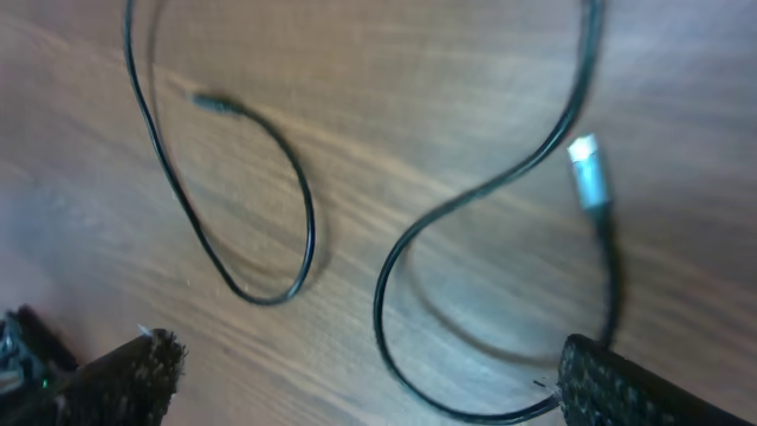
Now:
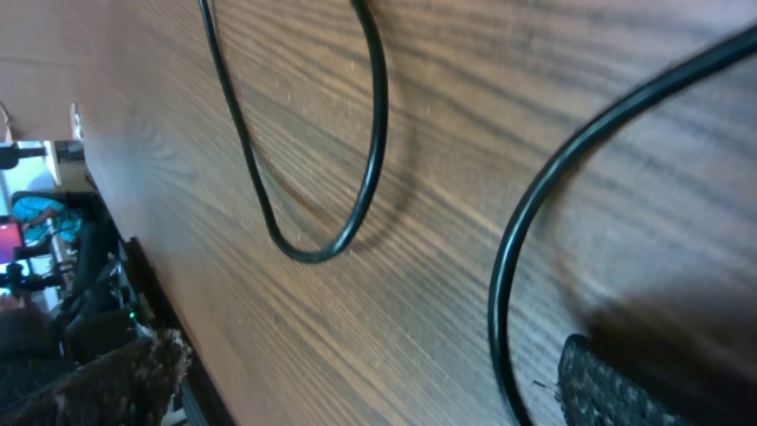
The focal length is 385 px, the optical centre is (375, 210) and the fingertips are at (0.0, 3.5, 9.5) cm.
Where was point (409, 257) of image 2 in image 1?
[331, 294]
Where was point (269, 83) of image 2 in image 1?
[215, 183]
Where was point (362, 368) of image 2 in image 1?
[303, 369]
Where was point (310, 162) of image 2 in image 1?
[254, 238]
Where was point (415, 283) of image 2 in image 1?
[337, 308]
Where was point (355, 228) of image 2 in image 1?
[303, 279]
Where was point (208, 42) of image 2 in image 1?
[153, 144]
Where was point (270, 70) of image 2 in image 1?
[217, 175]
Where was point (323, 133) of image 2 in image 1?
[264, 220]
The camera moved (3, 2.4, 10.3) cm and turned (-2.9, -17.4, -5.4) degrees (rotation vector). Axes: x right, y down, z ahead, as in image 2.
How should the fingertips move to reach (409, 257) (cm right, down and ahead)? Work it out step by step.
Same point in image 1: (331, 294)
Lens distortion: small
With the camera's turn undone = (331, 294) rotated by (2.9, 17.4, 5.4) degrees = (442, 275)
Shift in x = 442 - 409 = 33 px
Pixels from centre = 442 - 375 = 67 px
Depth = (focal length * move right - pixels from centre * move ahead) / shift = (385 * 3 - 67 * 10.3) / 33 = (1155 - 690.1) / 33 = 464.9 / 33 = 14.1 cm
Right of the camera = (x - centre x) * depth / focal length = (409 - 375) * 14.1 / 385 = 1.2 cm
Down from the camera = (y - centre y) * depth / focal length = (257 - 210) * 14.1 / 385 = 1.7 cm
Offset = (right, down, depth) - fingertips = (1.2, 1.7, 14.1) - (0.0, 3.5, 9.5) = (1.2, -1.8, 4.6) cm
Would closing now pinch that exact spot? no
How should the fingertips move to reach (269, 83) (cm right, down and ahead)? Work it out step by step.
Same point in image 1: (215, 183)
Lens distortion: small
With the camera's turn undone = (215, 183) rotated by (2.9, 17.4, 5.4) degrees = (343, 157)
Shift in x = 343 - 269 = 74 px
Pixels from centre = 343 - 375 = -32 px
Depth = (focal length * move right - pixels from centre * move ahead) / shift = (385 * 3 - (-32) * 10.3) / 74 = (1155 - (-329.6)) / 74 = 1484.6 / 74 = 20.1 cm
Right of the camera = (x - centre x) * depth / focal length = (269 - 375) * 20.1 / 385 = -5.5 cm
Down from the camera = (y - centre y) * depth / focal length = (83 - 210) * 20.1 / 385 = -6.6 cm
Offset = (right, down, depth) - fingertips = (-5.5, -6.6, 20.1) - (0.0, 3.5, 9.5) = (-5.5, -10.1, 10.6) cm
Would closing now pinch that exact spot? no
